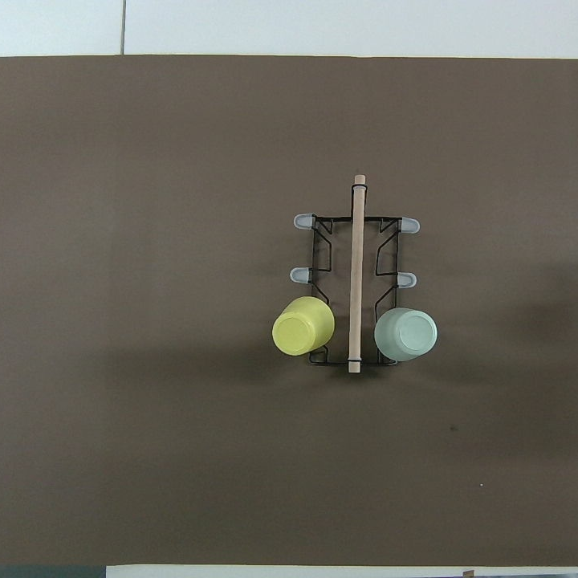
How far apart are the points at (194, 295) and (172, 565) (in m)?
0.401
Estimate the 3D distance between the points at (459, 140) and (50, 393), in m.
0.748
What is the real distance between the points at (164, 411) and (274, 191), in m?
0.381
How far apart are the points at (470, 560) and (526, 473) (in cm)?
15.3
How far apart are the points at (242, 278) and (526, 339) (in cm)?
45.0
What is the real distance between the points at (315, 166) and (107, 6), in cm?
44.4
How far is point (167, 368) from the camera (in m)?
0.844
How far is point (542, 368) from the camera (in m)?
0.843
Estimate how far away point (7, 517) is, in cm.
81.2
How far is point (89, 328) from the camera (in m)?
0.847
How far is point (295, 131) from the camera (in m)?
0.888
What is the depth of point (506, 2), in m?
0.916
